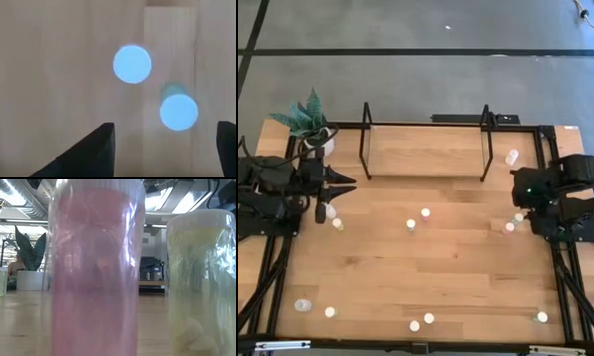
Pixel 17,163 or the white bottle at 132,63, farther from camera?
(1) pixel 17,163
(2) the white bottle at 132,63
1
is the camera less than 19 centimetres away from pixel 24,154
(1) No
(2) Yes
1
Range to pixel 146,132?
(1) 26 centimetres
(2) 51 centimetres
1
Pick the nearer of pixel 160,76 and pixel 86,156.
(1) pixel 86,156
(2) pixel 160,76
1
